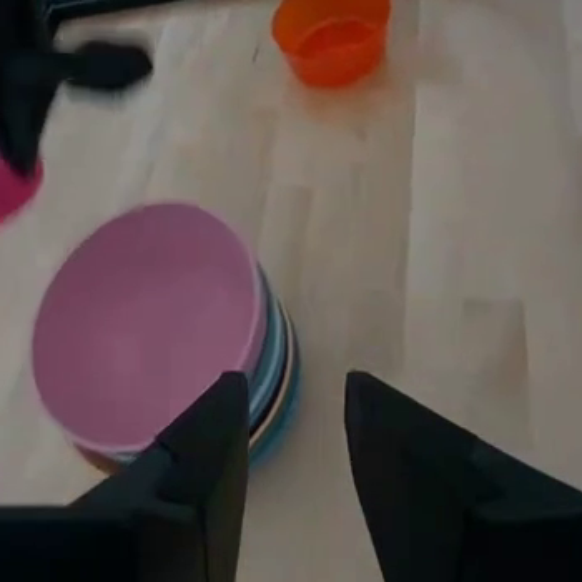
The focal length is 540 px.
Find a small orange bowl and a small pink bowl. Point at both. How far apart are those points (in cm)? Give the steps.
Small orange bowl: pixel (328, 32), depth ≈ 57.0 cm
Small pink bowl: pixel (152, 321), depth ≈ 34.3 cm
Offset in the image plane ≈ 33.4 cm
Depth offset = 57.0 - 34.3 = 22.7 cm
Distance = √(offset in the image plane² + depth offset²) = √(33.4² + 22.7²) = 40.4 cm
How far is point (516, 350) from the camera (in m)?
0.385
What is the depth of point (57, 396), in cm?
30.7
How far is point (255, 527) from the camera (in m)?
0.385
